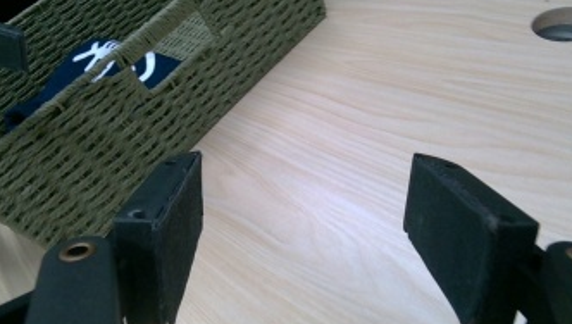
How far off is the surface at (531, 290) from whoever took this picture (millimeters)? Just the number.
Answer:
67
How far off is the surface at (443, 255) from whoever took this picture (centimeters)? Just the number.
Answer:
8.6
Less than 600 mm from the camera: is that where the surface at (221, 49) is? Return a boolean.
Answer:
true
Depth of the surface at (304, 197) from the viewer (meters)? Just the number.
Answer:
0.294
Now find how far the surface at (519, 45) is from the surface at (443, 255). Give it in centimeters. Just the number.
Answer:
31.4
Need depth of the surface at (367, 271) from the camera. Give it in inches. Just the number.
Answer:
9.6
